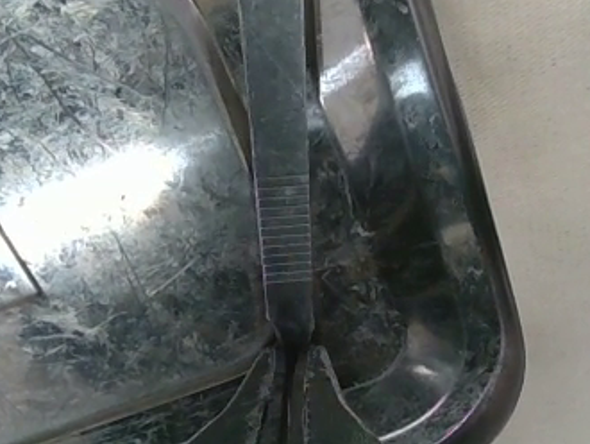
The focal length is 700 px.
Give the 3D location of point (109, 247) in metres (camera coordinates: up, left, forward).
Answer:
(-0.005, 0.036, 0.137)

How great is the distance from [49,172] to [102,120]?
1.5 cm

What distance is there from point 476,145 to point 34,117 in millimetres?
80

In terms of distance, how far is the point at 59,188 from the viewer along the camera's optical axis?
0.132m

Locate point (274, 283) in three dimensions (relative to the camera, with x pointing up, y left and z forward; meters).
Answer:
(-0.012, 0.004, 0.135)

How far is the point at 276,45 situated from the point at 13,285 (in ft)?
0.235

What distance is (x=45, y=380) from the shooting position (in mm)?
149

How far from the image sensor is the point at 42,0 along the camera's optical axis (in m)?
0.118

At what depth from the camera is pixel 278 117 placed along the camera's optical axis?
0.119 metres

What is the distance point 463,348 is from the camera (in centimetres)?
14.6

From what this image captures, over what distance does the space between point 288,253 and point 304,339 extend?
0.020m

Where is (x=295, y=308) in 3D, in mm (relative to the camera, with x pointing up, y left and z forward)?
(-17, 0, 137)

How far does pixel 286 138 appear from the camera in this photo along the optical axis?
0.120 metres

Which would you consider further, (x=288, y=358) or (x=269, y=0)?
(x=288, y=358)

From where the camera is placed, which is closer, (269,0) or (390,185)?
(269,0)

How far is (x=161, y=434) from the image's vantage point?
0.156 metres

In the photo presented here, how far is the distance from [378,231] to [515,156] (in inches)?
1.18

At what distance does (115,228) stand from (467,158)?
0.223 feet

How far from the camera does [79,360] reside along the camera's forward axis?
0.484 ft

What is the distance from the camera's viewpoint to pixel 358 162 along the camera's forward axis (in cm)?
12.9
